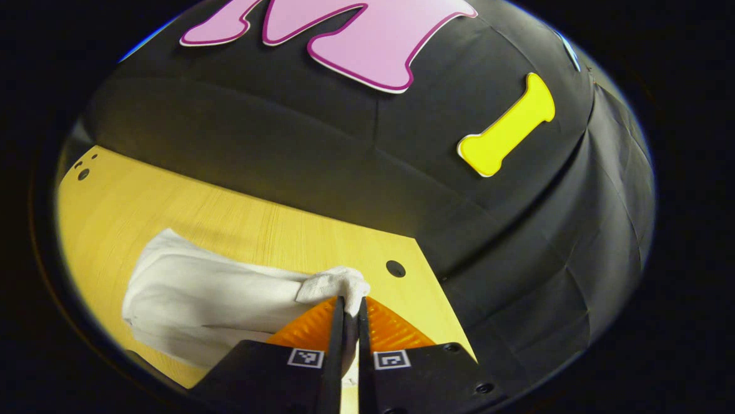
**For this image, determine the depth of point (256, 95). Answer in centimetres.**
18.8 centimetres.

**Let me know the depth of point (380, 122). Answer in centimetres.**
25.7 centimetres.

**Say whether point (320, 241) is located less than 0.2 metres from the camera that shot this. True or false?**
False.

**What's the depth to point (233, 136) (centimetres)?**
22.8 centimetres.

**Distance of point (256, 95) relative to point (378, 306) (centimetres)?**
28.8 centimetres.

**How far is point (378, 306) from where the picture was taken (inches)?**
4.5 inches.

